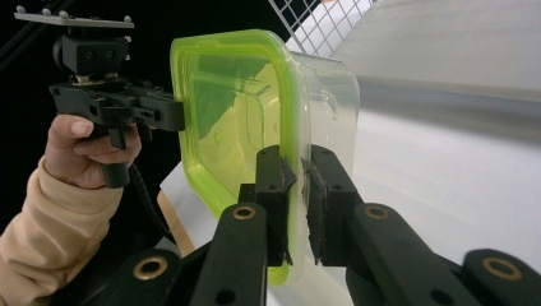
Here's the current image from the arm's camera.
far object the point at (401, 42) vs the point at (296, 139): The point at (401, 42).
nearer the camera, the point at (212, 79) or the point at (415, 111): The point at (212, 79).
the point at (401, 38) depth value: 0.34 m.
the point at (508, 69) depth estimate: 0.24 m.
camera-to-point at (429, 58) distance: 0.30 m.
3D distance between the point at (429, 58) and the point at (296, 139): 0.28 m.
